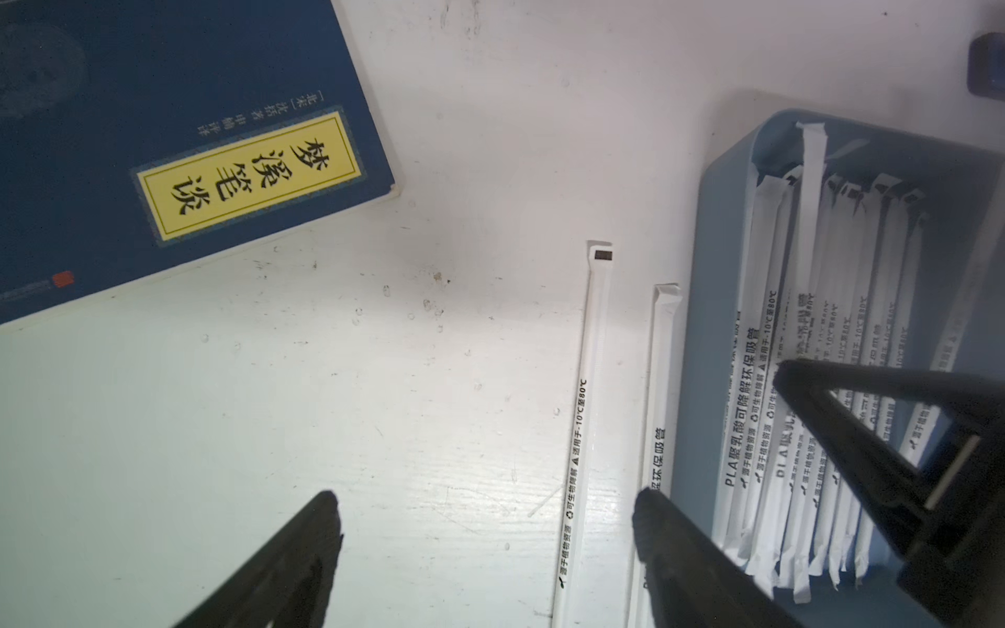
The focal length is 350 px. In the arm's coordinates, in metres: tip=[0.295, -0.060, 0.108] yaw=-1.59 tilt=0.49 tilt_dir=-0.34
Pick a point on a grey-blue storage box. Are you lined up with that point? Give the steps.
Grey-blue storage box: pixel (891, 153)
Where the gripper would land: (467, 406)
Offset right in the picture ~ 0.244 m
Offset up in the picture ~ 0.134 m
Picture right, in the arm's axes = (cos(yaw), sin(yaw)) = (cos(-1.59), sin(-1.59)) = (-0.019, -1.000)
Picture up, in the arm's axes = (-sin(yaw), cos(yaw)) = (1.000, -0.019)
Move = offset right * picture right + offset up * picture up = 0.244 * (-0.019, -1.000) + 0.134 * (1.000, -0.019) = (0.129, -0.247) m
New position = tip + move = (0.295, -0.060) + (0.129, -0.247) = (0.424, -0.307) m
Distance to move = sqrt(0.129**2 + (-0.247)**2) = 0.279 m
Lined up (within 0.02 m)? 0.279 >= 0.02, so no
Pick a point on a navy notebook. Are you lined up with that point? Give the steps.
Navy notebook: pixel (190, 132)
Where the gripper would land: (467, 406)
Offset right in the picture ~ -0.125 m
Offset up in the picture ~ 0.126 m
Picture right, in the arm's axes = (cos(yaw), sin(yaw)) = (cos(-1.59), sin(-1.59)) = (-0.019, -1.000)
Picture up, in the arm's axes = (-sin(yaw), cos(yaw)) = (1.000, -0.019)
Move = offset right * picture right + offset up * picture up = -0.125 * (-0.019, -1.000) + 0.126 * (1.000, -0.019) = (0.128, 0.123) m
New position = tip + move = (0.295, -0.060) + (0.128, 0.123) = (0.423, 0.063) m
Distance to move = sqrt(0.128**2 + 0.123**2) = 0.178 m
Lined up (within 0.02 m)? 0.178 >= 0.02, so no
